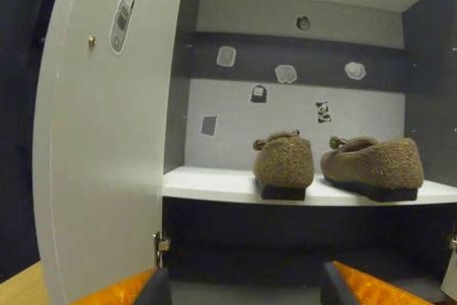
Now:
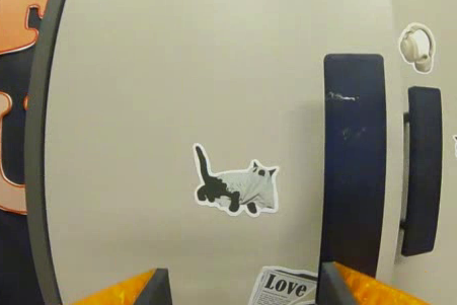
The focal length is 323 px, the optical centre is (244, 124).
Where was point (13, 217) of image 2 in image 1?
hidden
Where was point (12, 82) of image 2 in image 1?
hidden
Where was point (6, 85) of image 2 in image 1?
hidden
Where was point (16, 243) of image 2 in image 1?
hidden
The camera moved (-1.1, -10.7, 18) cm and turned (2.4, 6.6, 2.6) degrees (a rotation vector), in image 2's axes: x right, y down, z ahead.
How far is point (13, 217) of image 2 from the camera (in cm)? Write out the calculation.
Match in image 1: hidden, so can't triangulate
Depth by eye ≈ 57.2 cm
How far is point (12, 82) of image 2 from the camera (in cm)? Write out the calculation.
Match in image 1: hidden, so can't triangulate
Depth by eye ≈ 60.0 cm
